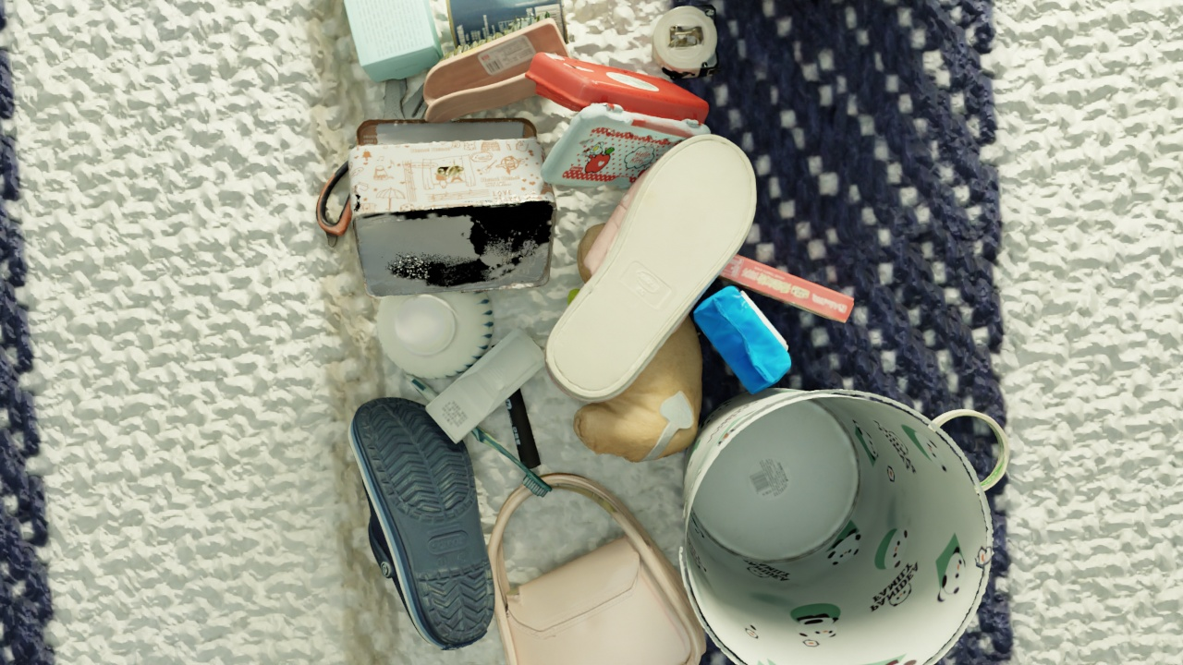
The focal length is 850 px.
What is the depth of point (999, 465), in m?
0.85
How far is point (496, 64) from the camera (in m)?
0.76
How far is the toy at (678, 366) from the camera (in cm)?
80.5
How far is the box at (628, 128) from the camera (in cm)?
77.3
